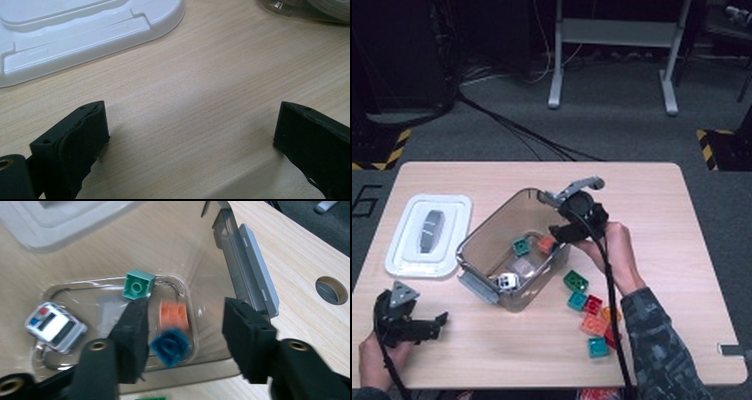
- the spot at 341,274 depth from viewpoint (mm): 319
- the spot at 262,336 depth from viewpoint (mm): 70
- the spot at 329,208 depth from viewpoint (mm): 1357
